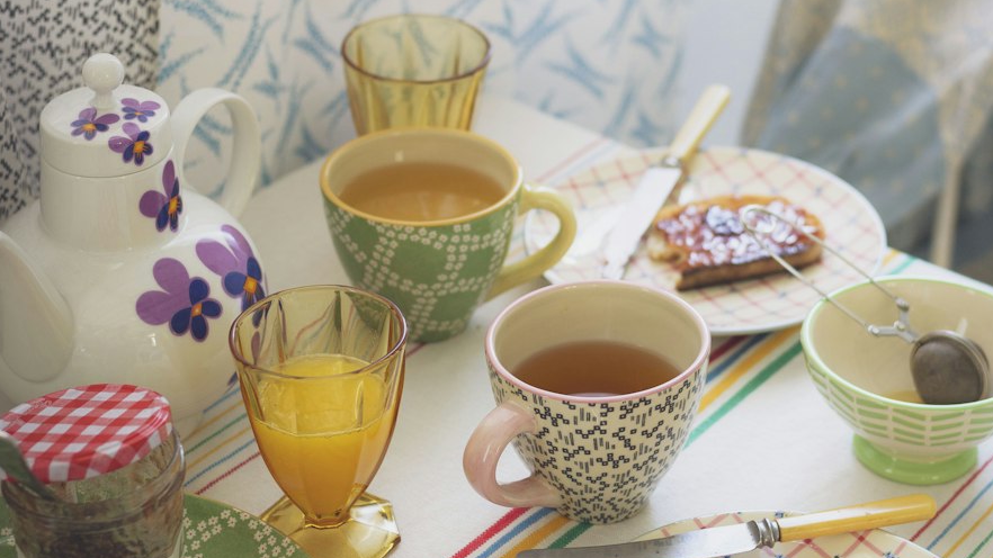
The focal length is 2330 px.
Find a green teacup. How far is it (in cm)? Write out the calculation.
Location: (436, 223)
Endpoints: (320, 185), (558, 260)
Apparent size = √((558 − 320)² + (260 − 185)²) = 250 px
True size ≈ 12.1 cm
Depth = focal length × true size ÷ apparent size = 2330 × 12.1 ÷ 250 = 112.8 cm
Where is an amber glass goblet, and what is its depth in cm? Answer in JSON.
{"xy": [324, 416], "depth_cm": 96.9}
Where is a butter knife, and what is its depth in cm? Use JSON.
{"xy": [726, 537], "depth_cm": 98.0}
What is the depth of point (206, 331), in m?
1.017
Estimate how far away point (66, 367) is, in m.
0.989
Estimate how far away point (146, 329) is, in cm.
99.7
